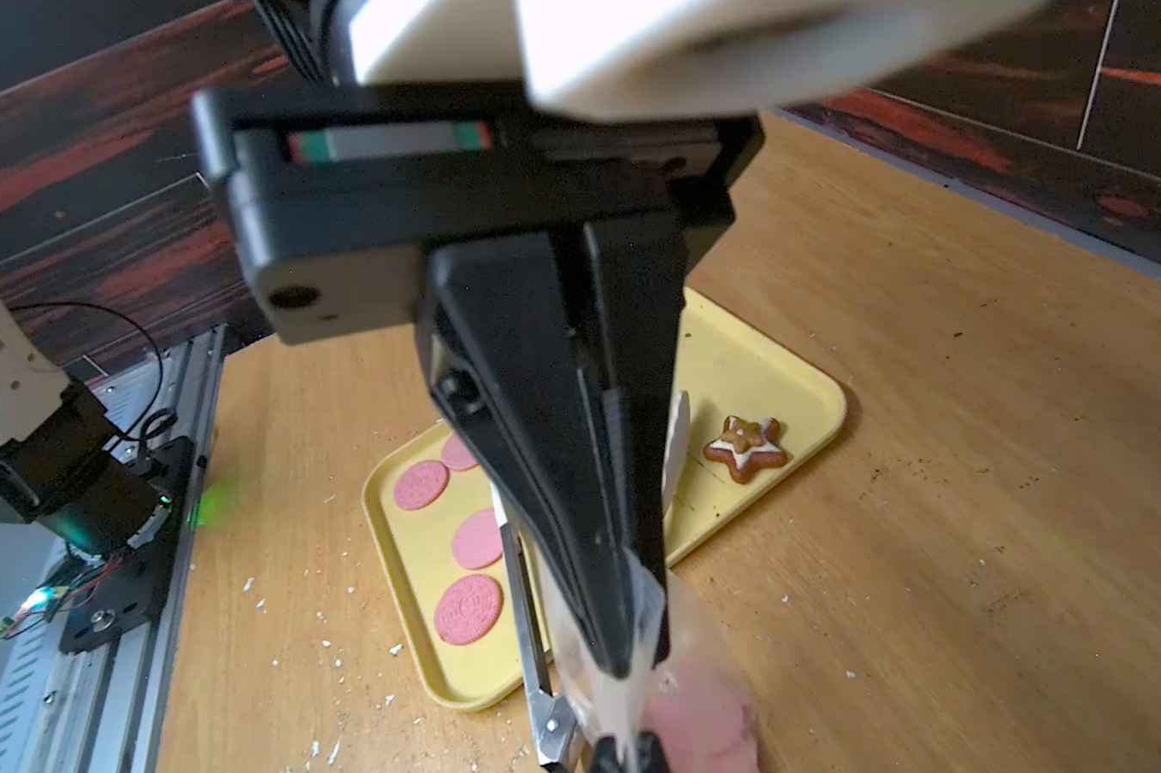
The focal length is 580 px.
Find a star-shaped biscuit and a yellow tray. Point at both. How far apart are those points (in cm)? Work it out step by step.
Star-shaped biscuit: at (743, 448), depth ≈ 36.1 cm
Yellow tray: at (743, 377), depth ≈ 42.3 cm
Offset across the image ≈ 5.0 cm
Depth offset = 42.3 - 36.1 = 6.2 cm
Total distance = sqrt(offset across the image^2 + depth offset^2) = sqrt(5.0^2 + 6.2^2) = 8.0 cm
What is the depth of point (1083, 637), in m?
0.260
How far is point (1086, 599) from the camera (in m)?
0.270
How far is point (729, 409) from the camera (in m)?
0.404
